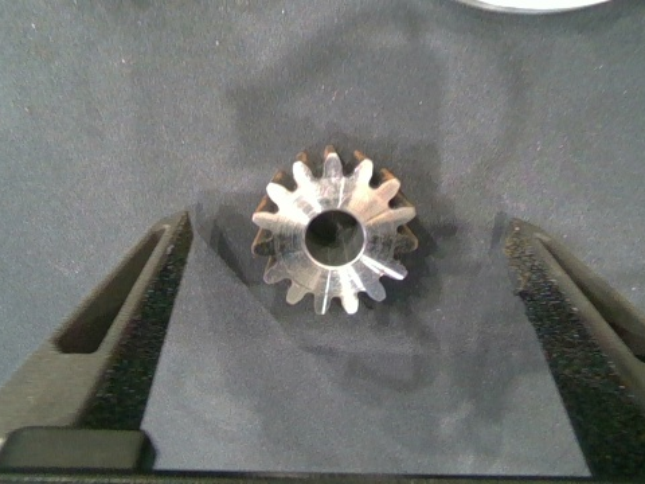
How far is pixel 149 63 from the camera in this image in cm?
12.0

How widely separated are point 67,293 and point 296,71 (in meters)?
0.101

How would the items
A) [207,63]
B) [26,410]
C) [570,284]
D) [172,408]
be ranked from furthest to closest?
1. [172,408]
2. [207,63]
3. [570,284]
4. [26,410]

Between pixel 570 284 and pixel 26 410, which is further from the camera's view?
pixel 570 284

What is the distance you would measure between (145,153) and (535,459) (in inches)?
6.86

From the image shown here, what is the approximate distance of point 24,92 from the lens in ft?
0.397

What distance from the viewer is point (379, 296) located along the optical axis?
115 millimetres

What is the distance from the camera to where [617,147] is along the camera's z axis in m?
0.130

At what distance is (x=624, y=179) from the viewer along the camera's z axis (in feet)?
0.437

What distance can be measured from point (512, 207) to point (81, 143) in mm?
131

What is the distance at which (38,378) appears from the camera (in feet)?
0.229

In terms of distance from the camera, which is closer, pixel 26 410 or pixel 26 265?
pixel 26 410

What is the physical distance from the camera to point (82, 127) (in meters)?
0.124

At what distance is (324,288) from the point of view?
0.368ft

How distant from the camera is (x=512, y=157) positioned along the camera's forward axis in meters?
0.130

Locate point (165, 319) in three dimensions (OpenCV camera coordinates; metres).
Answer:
(-0.037, 0.018, 0.102)

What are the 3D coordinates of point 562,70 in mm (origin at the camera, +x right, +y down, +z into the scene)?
(67, -48, 123)

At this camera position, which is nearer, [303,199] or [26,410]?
[26,410]

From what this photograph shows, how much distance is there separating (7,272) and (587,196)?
18.4cm

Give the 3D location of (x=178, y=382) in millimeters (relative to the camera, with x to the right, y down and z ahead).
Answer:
(-51, 49, 151)

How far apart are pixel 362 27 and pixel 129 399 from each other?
107mm

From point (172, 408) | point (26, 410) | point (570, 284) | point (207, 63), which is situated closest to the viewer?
point (26, 410)

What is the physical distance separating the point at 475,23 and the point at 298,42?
48 millimetres
